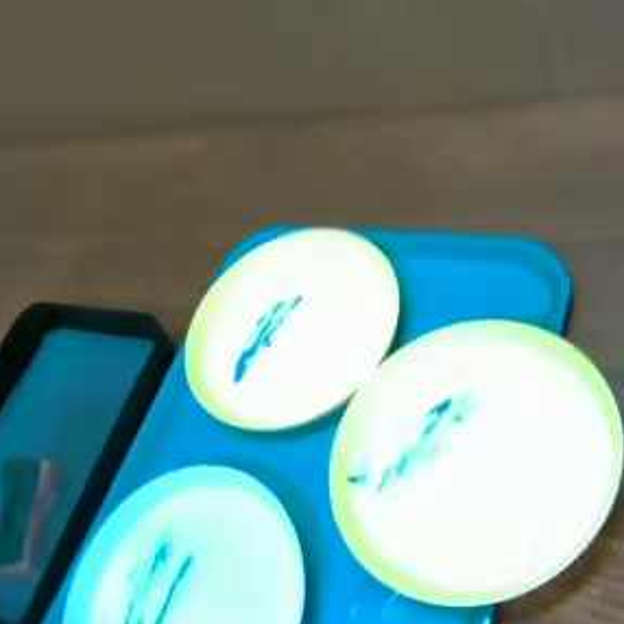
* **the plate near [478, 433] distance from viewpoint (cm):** 45.8
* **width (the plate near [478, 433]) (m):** 0.180
